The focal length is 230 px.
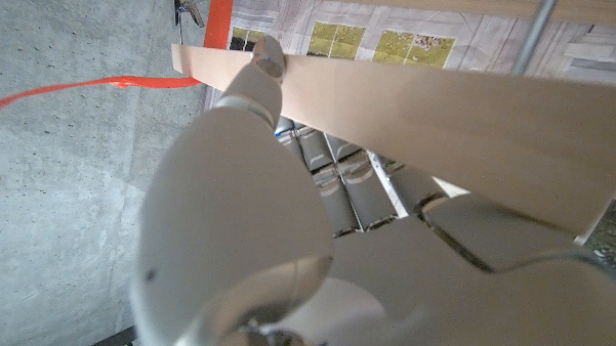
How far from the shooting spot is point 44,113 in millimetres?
659

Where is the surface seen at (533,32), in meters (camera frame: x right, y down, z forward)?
(0.370, -0.212, 0.394)

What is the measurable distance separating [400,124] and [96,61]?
97.9cm

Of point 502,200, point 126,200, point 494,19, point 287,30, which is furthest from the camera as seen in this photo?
point 126,200

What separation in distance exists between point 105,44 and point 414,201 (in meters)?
0.987

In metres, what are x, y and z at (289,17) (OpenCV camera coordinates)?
(-0.055, -0.414, 0.679)

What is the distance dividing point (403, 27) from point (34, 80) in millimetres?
972

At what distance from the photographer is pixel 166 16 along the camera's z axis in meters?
0.802

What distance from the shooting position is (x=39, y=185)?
706mm

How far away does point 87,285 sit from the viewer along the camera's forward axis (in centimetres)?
92.9

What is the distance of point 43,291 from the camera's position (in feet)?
2.684

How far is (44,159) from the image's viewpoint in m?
0.694

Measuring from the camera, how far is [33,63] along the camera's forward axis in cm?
61.2

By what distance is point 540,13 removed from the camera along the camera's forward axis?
0.377 metres

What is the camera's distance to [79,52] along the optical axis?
0.671m

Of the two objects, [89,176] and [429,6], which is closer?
[429,6]

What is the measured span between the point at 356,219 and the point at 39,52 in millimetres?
964

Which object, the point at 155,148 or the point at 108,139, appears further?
the point at 155,148

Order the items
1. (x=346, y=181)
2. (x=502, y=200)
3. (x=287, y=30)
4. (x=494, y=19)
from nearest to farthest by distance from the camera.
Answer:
1. (x=502, y=200)
2. (x=346, y=181)
3. (x=494, y=19)
4. (x=287, y=30)

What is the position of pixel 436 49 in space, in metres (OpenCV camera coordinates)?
(0.253, -0.223, 0.466)

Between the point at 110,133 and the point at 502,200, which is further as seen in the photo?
the point at 110,133

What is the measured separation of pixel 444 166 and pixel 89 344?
5.373 feet
